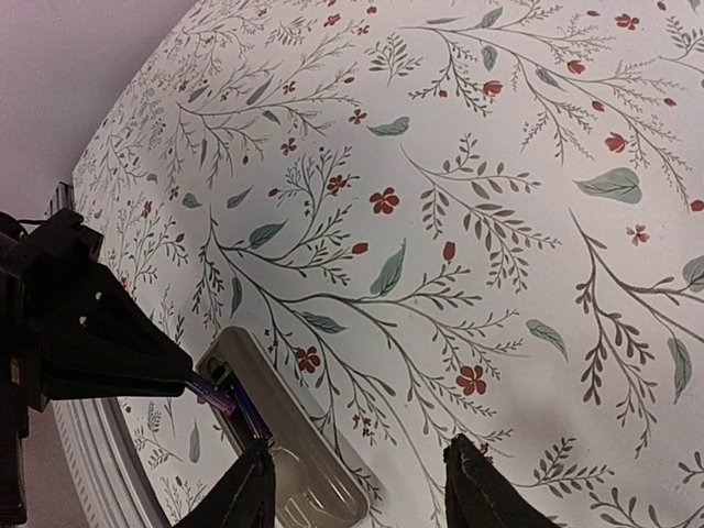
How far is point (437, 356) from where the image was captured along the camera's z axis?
0.167m

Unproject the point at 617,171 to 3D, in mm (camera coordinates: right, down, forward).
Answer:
(128, -44, 147)

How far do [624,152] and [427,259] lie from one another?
4.60 inches

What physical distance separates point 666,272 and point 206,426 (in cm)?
27.4

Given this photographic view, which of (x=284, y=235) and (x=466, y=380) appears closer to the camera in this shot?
(x=466, y=380)

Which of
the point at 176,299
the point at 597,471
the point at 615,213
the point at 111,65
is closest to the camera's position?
the point at 597,471

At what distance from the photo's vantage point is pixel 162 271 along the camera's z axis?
287 millimetres

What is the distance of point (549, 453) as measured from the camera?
13.0 centimetres

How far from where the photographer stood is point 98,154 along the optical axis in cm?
47.2

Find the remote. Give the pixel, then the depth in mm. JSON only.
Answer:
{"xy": [292, 440], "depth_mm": 167}

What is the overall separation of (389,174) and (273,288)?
97 mm

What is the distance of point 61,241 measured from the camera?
13.8 cm

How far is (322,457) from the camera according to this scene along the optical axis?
16.2cm

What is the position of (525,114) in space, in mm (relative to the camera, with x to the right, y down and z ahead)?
(93, -79, 178)

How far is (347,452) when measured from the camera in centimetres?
17.3

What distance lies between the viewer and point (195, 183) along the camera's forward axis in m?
0.298

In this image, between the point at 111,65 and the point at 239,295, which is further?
the point at 111,65

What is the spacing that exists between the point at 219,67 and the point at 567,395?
41.4 cm
